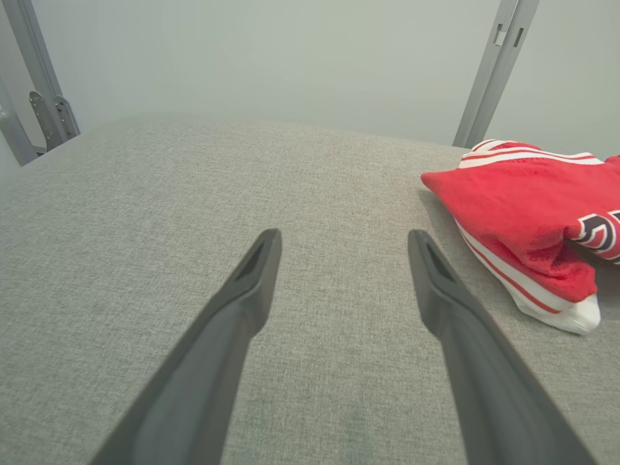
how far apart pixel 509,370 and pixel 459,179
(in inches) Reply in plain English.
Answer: Roughly 8.5 inches in a straight line.
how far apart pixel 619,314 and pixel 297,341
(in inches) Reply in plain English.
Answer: Roughly 8.8 inches in a straight line.
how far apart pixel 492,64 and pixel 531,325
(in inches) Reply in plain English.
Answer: Roughly 25.0 inches in a straight line.
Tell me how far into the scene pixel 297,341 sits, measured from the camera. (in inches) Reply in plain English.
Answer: I'd estimate 7.2 inches.
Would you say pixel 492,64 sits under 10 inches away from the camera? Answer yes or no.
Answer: No
